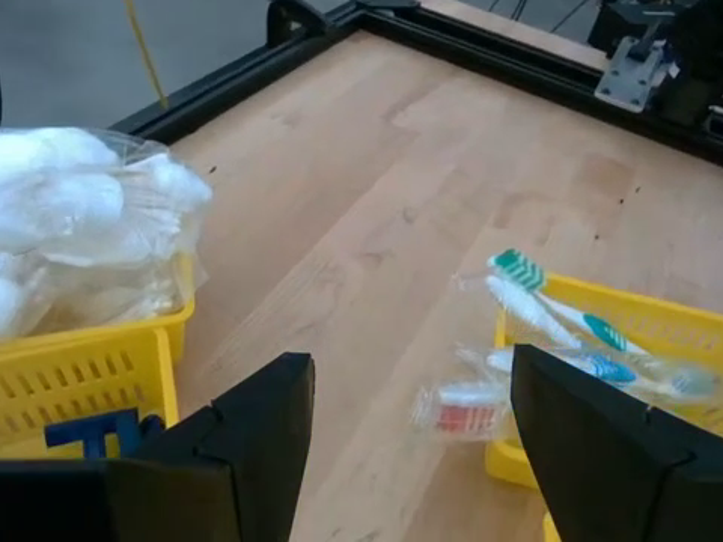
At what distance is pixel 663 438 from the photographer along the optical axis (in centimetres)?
6.4

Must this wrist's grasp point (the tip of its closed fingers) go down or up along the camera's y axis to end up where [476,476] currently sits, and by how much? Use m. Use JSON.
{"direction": "down", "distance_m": 0.086}

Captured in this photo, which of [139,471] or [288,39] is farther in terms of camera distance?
[288,39]

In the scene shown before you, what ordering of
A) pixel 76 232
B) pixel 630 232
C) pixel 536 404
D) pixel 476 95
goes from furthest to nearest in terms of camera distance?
1. pixel 476 95
2. pixel 630 232
3. pixel 76 232
4. pixel 536 404

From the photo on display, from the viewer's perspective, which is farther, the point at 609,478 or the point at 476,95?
the point at 476,95

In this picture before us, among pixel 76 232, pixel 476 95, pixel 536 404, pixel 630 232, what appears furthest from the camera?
pixel 476 95

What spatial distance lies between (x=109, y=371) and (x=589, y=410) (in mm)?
218

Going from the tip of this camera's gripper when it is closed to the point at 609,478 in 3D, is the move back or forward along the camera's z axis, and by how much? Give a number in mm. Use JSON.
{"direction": "back", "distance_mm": 40}

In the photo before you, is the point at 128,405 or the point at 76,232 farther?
the point at 128,405

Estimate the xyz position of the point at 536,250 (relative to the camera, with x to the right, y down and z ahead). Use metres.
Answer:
(0.132, -0.015, 0.366)

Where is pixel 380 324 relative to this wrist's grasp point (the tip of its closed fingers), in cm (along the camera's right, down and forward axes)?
(0.1, 1.3, 19.6)

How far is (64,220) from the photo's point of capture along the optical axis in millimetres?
200

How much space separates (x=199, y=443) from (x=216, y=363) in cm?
22.2

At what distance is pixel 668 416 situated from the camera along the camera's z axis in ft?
0.235

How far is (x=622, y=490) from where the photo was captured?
0.066 m

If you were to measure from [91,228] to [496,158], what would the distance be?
1.110 ft

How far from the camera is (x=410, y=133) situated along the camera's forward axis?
449 millimetres

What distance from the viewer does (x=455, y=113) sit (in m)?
0.479

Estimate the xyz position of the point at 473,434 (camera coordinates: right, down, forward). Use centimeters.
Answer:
(4.4, 6.4, 19.0)

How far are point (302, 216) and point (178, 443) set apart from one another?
30.7 cm

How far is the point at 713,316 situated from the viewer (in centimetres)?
26.5

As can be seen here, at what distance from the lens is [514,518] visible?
23.7 centimetres

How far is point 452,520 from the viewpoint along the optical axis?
23.3 centimetres

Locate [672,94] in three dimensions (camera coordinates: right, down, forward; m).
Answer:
(0.303, -0.173, 0.470)

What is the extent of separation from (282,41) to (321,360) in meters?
0.414

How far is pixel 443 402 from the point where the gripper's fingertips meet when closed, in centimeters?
8.2

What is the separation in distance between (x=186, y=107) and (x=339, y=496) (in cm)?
33.0
